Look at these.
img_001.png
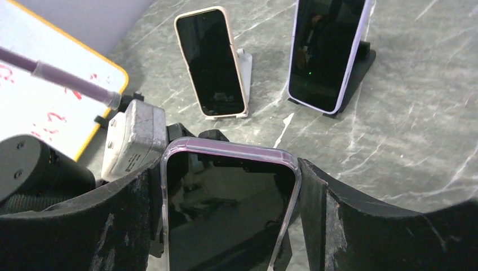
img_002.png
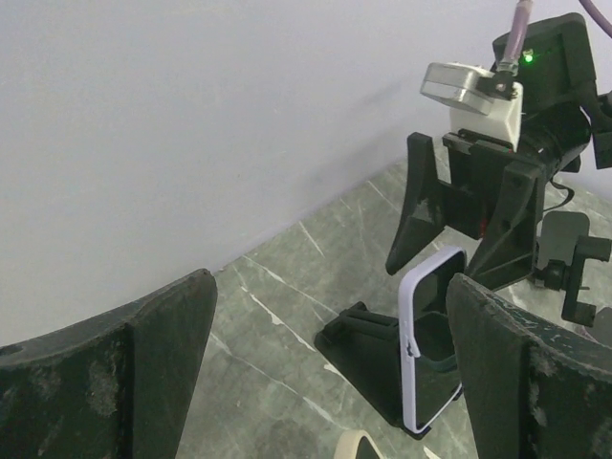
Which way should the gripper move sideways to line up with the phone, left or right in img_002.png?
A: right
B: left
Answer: A
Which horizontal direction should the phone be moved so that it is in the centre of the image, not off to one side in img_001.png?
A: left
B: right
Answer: A
